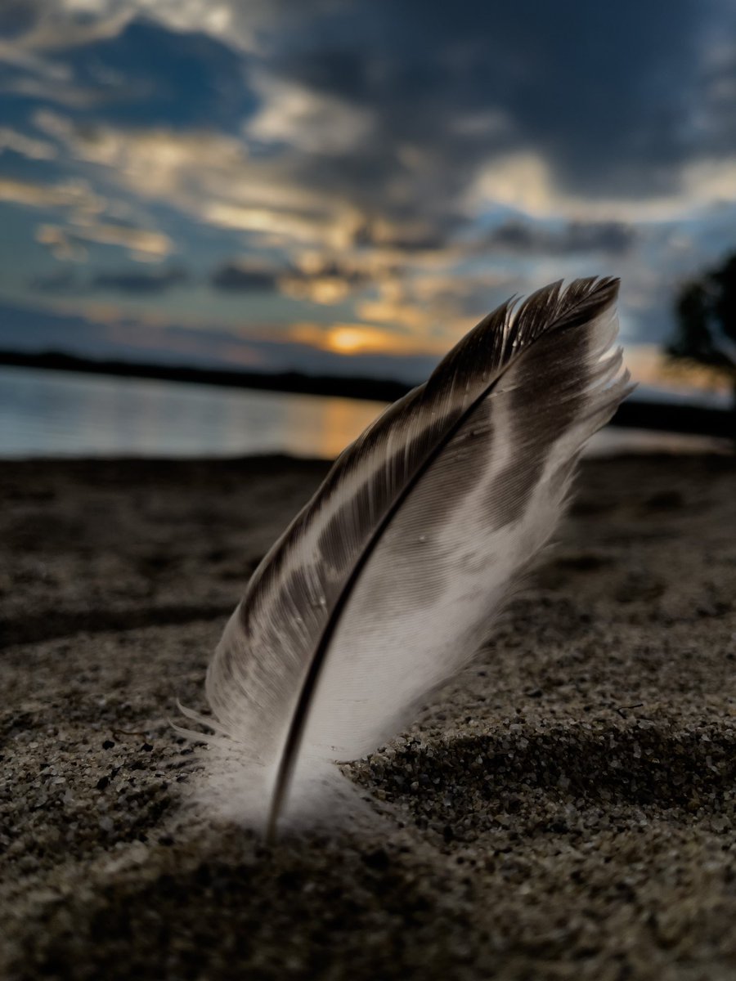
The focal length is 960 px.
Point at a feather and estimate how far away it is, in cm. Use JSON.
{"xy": [407, 553], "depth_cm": 13.3}
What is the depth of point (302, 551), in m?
0.133
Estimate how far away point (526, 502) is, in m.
0.133
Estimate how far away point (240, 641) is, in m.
0.134
